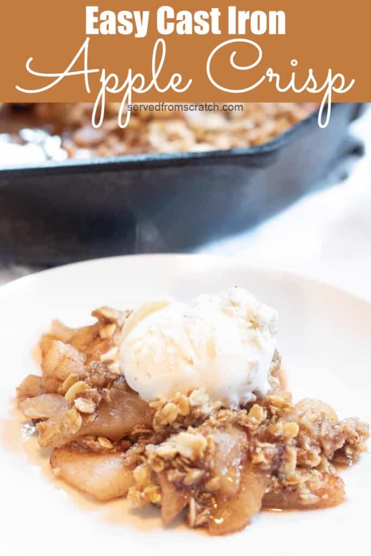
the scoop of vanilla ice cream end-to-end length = 0.060 m.
